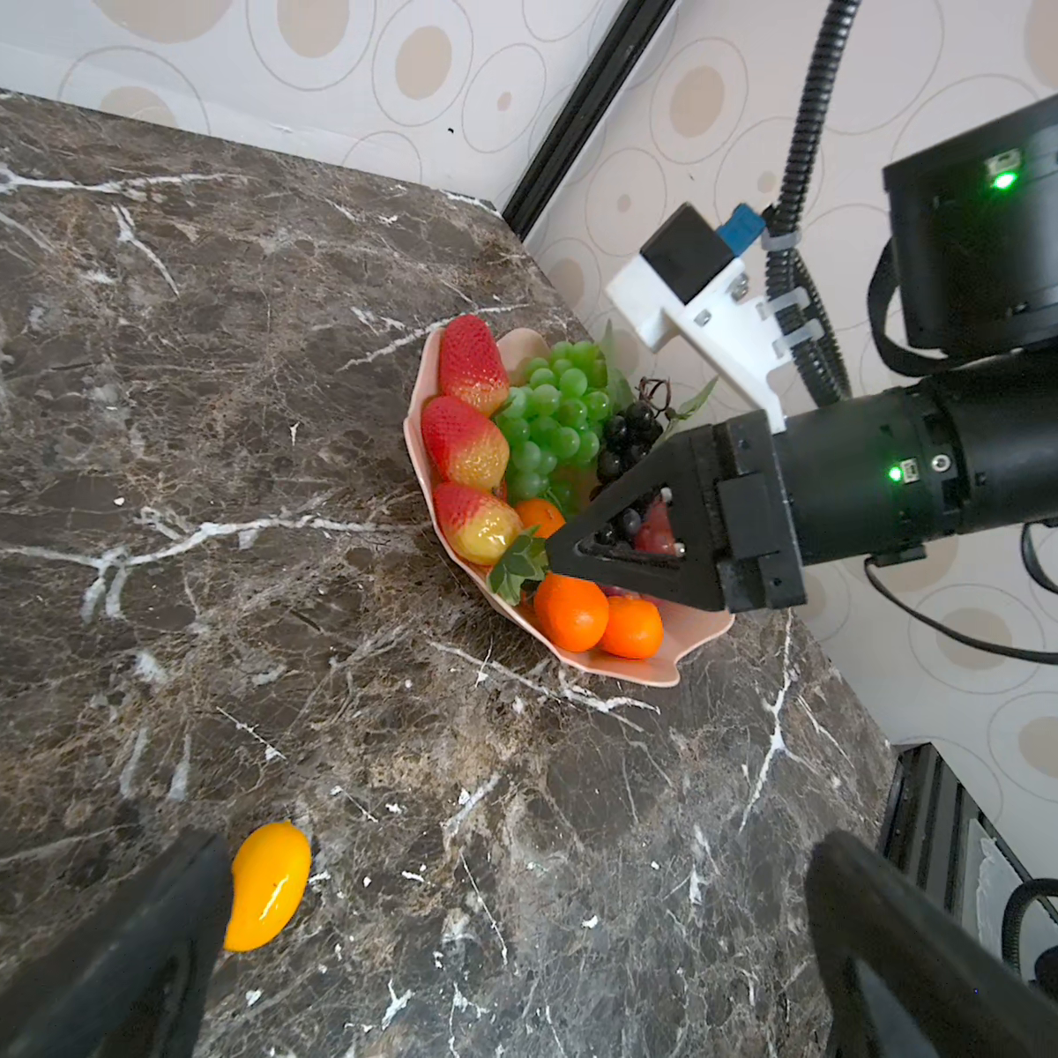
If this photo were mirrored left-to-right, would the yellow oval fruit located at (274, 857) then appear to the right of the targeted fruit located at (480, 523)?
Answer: Yes.
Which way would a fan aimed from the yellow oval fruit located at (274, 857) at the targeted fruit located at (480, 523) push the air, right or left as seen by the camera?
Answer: Right.
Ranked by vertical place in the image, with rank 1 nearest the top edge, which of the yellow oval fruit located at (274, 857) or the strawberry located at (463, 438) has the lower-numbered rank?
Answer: The strawberry.
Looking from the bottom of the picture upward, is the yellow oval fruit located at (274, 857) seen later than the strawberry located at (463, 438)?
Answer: No.
